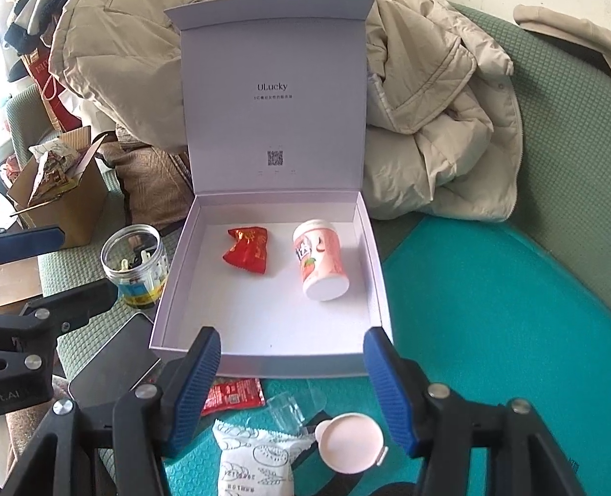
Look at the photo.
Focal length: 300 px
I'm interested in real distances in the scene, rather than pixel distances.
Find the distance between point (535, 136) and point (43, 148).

78.5 centimetres

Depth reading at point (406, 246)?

39.9 centimetres

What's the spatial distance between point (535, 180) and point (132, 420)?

57.7 centimetres

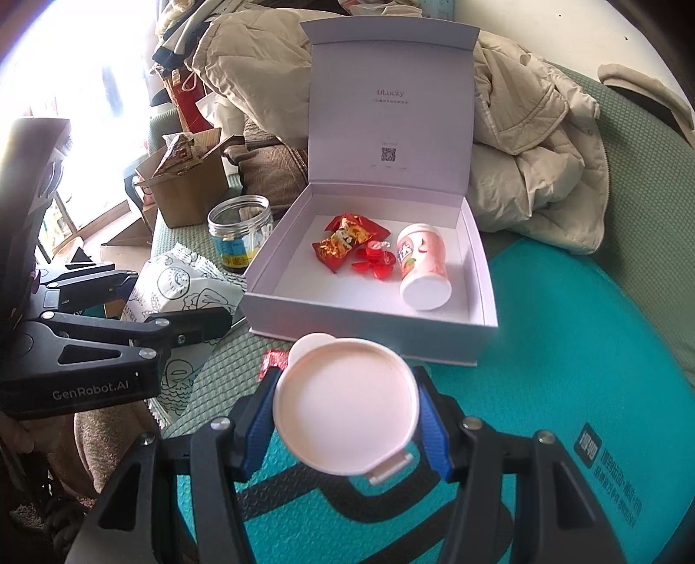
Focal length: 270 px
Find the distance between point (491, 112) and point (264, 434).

44.5 centimetres

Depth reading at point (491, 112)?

27.3 centimetres

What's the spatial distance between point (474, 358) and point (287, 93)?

39.3 centimetres

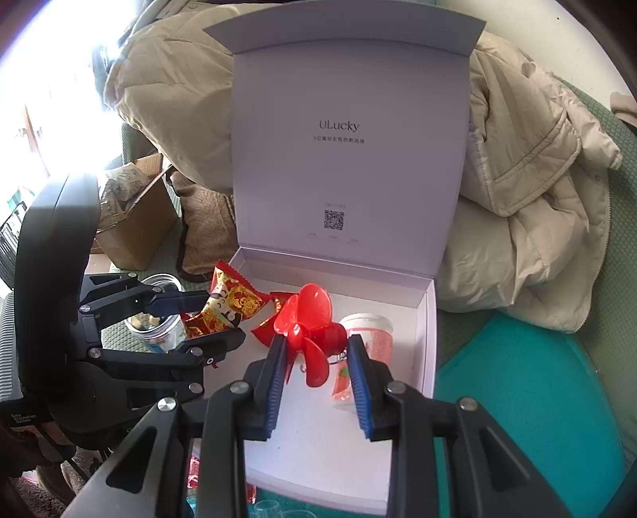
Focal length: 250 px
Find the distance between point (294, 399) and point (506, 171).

33.1 centimetres

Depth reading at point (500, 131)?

17.4 centimetres

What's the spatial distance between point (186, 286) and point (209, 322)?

19.7 centimetres

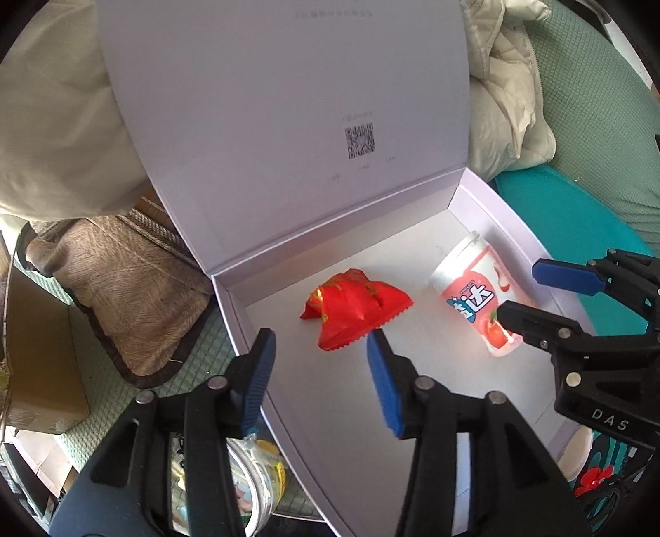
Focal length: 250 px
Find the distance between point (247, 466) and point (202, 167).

16.6 centimetres

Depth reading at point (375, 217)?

18.4 centimetres

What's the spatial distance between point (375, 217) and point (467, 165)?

10.6 centimetres

